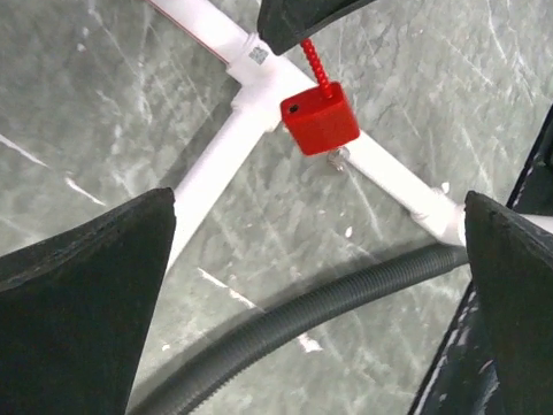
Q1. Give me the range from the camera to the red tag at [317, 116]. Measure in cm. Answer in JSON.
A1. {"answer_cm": 24.4}

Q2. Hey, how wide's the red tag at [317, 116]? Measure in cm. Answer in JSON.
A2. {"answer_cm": 3.3}

